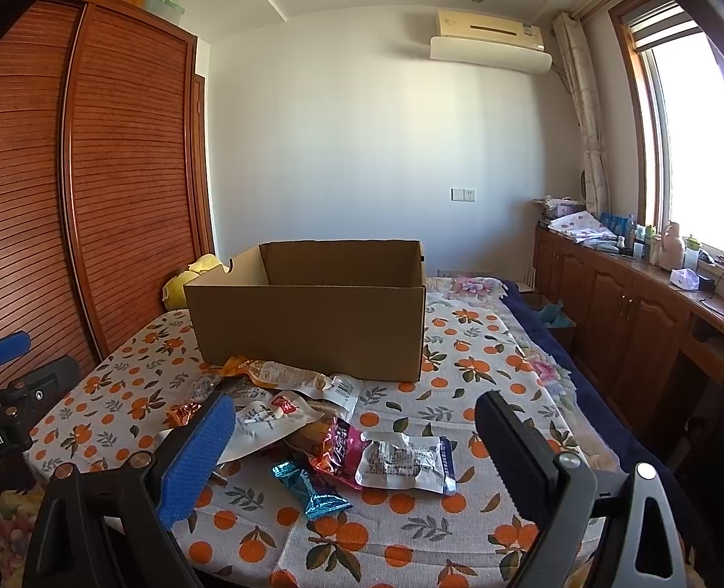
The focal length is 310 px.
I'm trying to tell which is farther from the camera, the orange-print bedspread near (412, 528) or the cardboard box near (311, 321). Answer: cardboard box
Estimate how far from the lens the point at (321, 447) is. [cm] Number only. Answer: 23.1
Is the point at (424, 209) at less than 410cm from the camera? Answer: Yep.
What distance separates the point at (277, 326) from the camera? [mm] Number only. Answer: 345
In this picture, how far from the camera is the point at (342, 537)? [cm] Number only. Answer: 17.3
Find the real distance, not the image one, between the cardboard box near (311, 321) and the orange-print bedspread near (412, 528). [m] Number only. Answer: 0.230
